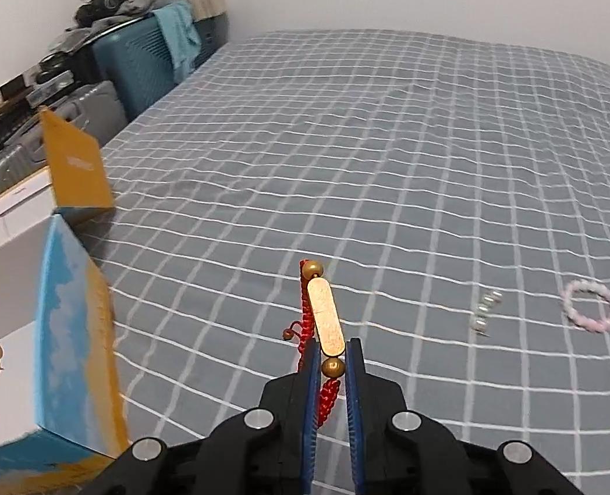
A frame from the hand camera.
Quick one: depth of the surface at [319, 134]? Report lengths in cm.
61.8
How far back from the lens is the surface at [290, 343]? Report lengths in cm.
31.1
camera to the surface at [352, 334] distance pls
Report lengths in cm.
31.0
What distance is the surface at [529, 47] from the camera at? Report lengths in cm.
77.2
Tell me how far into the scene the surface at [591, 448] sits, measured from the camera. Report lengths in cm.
18.4
